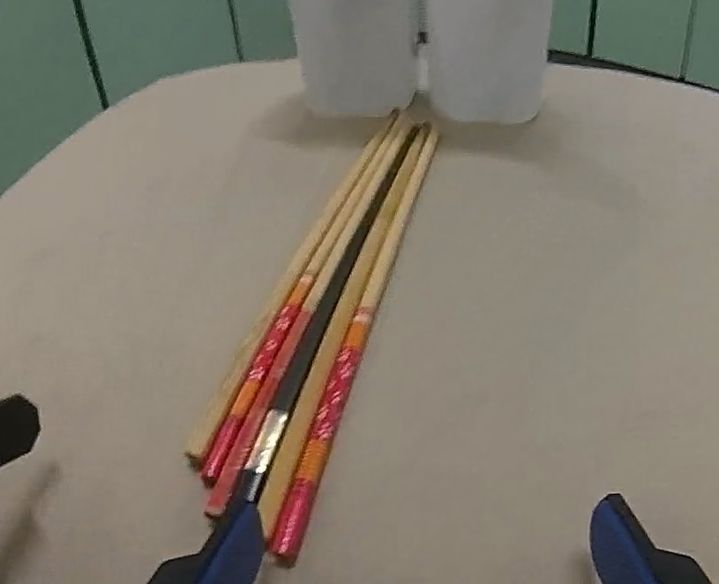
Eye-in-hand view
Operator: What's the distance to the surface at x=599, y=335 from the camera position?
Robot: 6.6 in
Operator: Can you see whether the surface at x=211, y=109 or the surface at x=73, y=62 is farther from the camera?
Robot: The surface at x=73, y=62
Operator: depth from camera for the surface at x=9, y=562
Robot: 5.1 in
